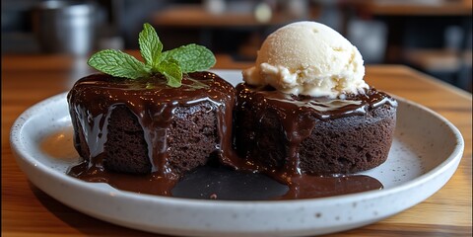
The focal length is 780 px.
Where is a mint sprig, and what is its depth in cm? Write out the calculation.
Position in the image: (154, 59)
Endpoints: (88, 61), (214, 59)
Apparent span = sqrt((214 - 88)**2 + (61 - 59)**2) = 126 px
Actual span ~ 6.2 cm
Distance = focal length * actual span / apparent span = 780 * 6.2 / 126 = 38.4 cm
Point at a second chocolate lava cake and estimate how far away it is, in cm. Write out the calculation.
Position in the image: (313, 130)
Endpoints: (235, 126), (392, 134)
Apparent span = sqrt((392 - 235)**2 + (134 - 126)**2) = 157 px
Actual span ~ 7.6 cm
Distance = focal length * actual span / apparent span = 780 * 7.6 / 157 = 37.8 cm
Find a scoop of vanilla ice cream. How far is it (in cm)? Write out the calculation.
Position in the image: (308, 62)
Endpoints: (257, 57), (364, 67)
Apparent span = sqrt((364 - 257)**2 + (67 - 57)**2) = 107 px
Actual span ~ 5.4 cm
Distance = focal length * actual span / apparent span = 780 * 5.4 / 107 = 39.4 cm
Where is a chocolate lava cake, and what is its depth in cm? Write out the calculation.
Position in the image: (150, 121)
Endpoints: (73, 123), (231, 121)
Apparent span = sqrt((231 - 73)**2 + (123 - 121)**2) = 158 px
Actual span ~ 7.3 cm
Distance = focal length * actual span / apparent span = 780 * 7.3 / 158 = 36.0 cm
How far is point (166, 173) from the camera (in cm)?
35.9
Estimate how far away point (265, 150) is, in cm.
37.7
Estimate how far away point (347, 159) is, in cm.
37.5
